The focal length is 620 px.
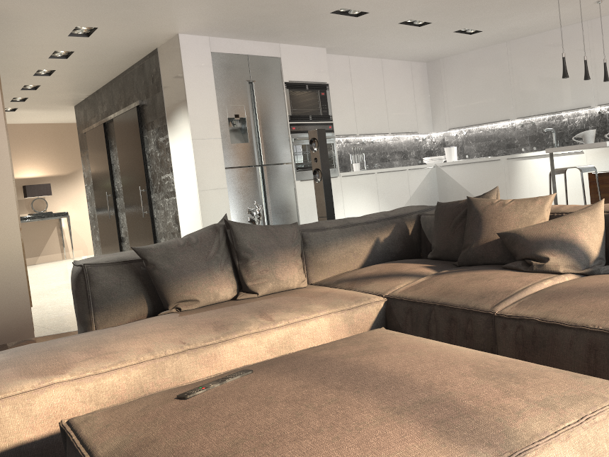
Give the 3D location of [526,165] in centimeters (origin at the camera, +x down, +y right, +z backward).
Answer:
(-79, 278, -753)

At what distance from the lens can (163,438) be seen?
1.42 metres

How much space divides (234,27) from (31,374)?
4.66 meters

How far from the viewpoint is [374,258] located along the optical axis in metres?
3.56

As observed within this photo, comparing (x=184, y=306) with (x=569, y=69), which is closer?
(x=184, y=306)

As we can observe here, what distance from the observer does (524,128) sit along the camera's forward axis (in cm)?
822

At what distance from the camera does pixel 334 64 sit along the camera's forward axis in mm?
7840

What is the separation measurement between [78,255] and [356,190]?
6.78m

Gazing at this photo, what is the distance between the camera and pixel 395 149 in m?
9.01

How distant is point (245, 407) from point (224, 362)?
95 cm

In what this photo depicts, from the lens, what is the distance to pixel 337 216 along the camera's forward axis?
749 cm

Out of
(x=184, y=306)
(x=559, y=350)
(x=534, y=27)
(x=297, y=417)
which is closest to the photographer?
(x=297, y=417)

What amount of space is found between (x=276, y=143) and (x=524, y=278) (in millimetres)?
4780

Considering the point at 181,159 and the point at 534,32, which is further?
the point at 534,32

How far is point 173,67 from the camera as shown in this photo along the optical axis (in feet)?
21.2

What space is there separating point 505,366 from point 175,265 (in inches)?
67.9

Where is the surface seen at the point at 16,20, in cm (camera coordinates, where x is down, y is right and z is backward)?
(-171, -233, -543)

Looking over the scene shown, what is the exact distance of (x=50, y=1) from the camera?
197 inches

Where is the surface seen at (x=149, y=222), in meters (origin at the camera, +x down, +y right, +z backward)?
(-0.08, -1.80, -7.67)

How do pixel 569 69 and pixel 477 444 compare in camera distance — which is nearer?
pixel 477 444

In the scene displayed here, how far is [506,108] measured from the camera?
8.03 meters

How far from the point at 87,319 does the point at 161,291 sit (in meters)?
0.36

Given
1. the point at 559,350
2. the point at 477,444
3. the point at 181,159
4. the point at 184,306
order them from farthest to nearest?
the point at 181,159
the point at 184,306
the point at 559,350
the point at 477,444
